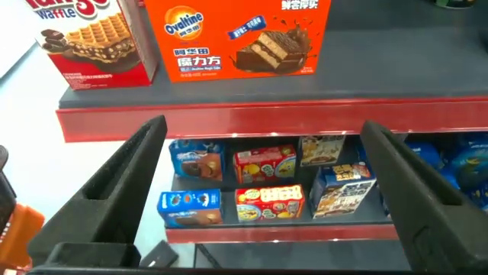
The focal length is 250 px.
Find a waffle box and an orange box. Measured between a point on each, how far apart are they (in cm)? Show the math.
Waffle box: pixel (92, 37), depth ≈ 24.0 cm
Orange box: pixel (238, 38), depth ≈ 24.9 cm
Gap in the image plane ≈ 13.9 cm
Depth gap = 24.9 − 24.0 = 0.9 cm
Distance = √(gap in the image plane² + depth gap²) = √(13.9² + 0.9²) = 13.9 cm
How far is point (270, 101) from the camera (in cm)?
27.3
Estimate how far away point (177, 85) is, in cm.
28.3
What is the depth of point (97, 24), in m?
0.23
